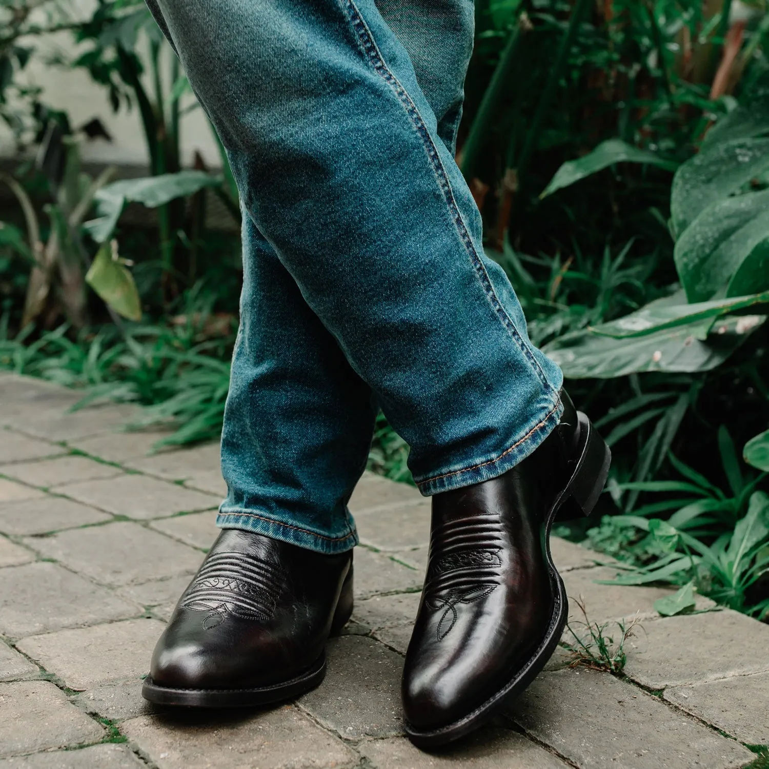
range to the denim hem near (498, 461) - 105.3cm
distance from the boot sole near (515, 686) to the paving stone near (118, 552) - 54.2cm
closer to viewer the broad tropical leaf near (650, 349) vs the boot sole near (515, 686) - The boot sole
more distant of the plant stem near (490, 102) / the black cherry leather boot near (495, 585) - The plant stem
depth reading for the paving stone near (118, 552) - 141.7cm
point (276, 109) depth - 99.9cm
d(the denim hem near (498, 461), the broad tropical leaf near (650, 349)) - 48.8cm
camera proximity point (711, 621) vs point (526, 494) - Point (526, 494)
